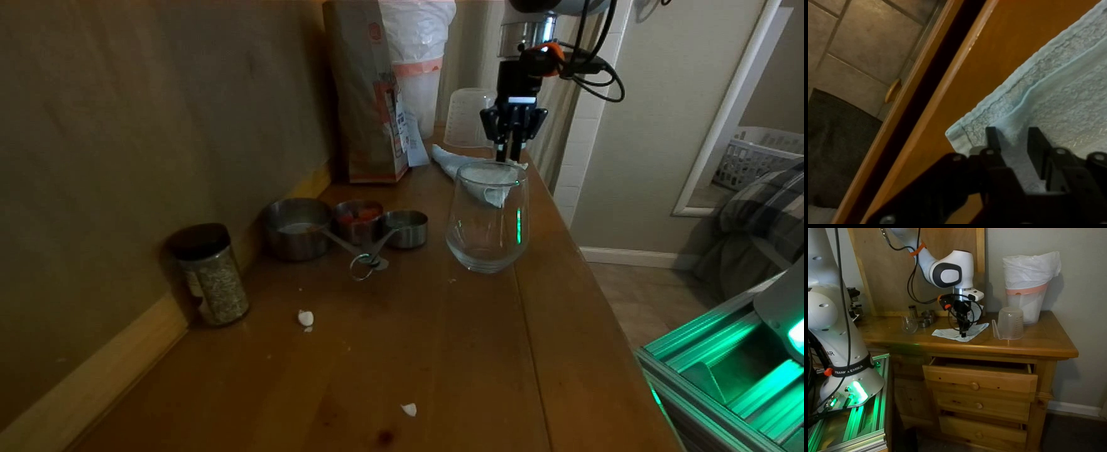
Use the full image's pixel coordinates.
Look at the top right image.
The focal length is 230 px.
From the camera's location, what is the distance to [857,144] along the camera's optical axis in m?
1.192

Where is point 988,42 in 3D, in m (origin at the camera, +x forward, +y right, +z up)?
(0.168, 0.023, 0.051)

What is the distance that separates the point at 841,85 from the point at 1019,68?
42.84 inches

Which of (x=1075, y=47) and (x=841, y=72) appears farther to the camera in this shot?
(x=841, y=72)

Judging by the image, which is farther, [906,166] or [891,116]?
[891,116]

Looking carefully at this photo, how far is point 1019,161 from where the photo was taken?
187 millimetres

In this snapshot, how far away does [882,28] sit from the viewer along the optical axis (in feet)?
3.289

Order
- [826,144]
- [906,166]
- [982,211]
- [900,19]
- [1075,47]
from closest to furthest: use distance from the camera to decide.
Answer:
[982,211]
[1075,47]
[906,166]
[900,19]
[826,144]

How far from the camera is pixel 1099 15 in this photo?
15.5 cm

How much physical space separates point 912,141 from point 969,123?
0.051 metres

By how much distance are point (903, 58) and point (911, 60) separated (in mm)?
33

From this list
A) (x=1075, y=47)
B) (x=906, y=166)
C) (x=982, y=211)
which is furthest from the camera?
(x=906, y=166)

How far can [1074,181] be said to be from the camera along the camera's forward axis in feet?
0.300

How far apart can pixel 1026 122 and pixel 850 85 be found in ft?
3.497

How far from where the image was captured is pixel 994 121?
0.583 ft

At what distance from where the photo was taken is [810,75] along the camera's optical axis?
1073mm

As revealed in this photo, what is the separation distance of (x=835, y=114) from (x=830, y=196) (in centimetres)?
46.9

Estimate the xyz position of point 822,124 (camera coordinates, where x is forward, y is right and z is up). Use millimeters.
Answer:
(1166, -659, -64)

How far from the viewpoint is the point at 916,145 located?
19.1 cm

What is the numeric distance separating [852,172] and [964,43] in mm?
1251

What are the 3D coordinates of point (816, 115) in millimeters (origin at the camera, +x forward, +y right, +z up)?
(1151, -674, -18)

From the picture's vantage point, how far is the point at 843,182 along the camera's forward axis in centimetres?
124.7
